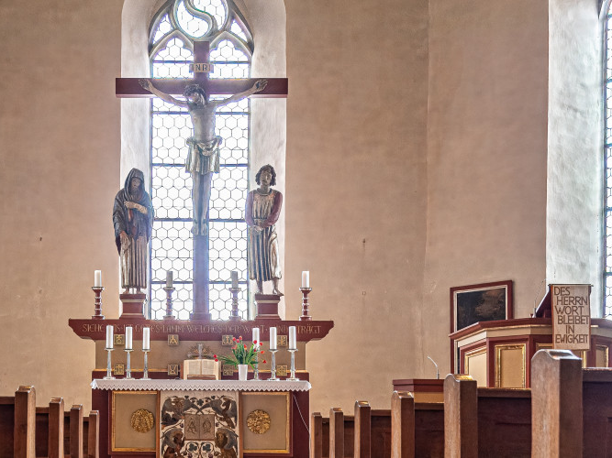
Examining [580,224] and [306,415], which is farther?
[580,224]

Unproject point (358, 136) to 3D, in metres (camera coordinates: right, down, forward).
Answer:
(0.64, -1.15, 13.82)

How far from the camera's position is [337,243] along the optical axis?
13.7 m

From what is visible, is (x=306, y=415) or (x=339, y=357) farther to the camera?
(x=339, y=357)

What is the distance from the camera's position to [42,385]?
13044mm

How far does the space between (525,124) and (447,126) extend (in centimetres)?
102

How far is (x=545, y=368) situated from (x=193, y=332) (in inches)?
286

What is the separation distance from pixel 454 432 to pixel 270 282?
31.7 feet

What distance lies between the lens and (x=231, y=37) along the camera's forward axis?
48.4 ft

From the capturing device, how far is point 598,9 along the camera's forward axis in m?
13.6

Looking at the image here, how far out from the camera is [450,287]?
1334cm

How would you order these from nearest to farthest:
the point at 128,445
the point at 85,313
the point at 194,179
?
the point at 128,445 → the point at 194,179 → the point at 85,313

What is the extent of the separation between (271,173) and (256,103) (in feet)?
12.4

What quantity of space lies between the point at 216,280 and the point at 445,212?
3.02 meters

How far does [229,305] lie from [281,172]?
1.82 metres

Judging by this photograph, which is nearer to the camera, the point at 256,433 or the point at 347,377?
the point at 256,433

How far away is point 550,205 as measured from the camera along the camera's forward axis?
12757 millimetres

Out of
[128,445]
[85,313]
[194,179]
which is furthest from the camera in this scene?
[85,313]

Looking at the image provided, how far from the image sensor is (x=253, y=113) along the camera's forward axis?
14.6 metres

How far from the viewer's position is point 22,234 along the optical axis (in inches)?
525

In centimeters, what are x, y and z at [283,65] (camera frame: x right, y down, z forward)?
(-29, -206, 1404)

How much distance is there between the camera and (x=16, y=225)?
13.3 metres

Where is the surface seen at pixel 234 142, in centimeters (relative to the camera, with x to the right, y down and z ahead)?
(-94, -114, 1467)
